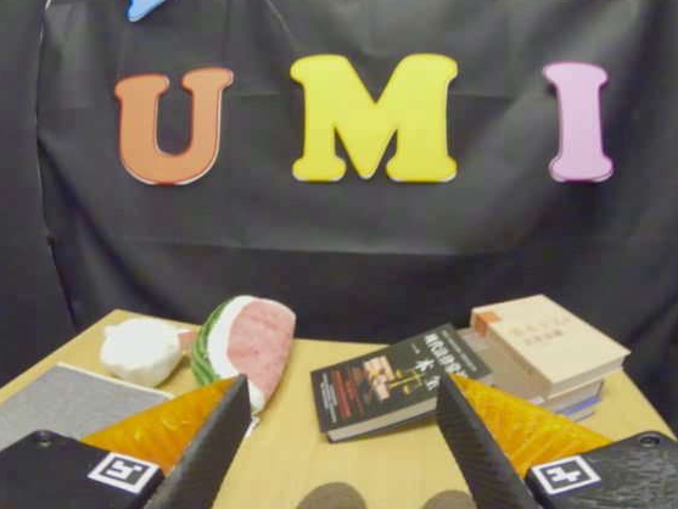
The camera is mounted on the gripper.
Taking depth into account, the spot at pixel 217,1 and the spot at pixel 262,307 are 33.2 in apart.
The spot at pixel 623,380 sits 21.3 in from the camera.
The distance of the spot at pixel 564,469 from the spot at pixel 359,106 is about 32.7 in.
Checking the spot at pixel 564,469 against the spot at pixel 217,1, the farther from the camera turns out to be the spot at pixel 217,1.
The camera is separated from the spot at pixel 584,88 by 26.4 in.
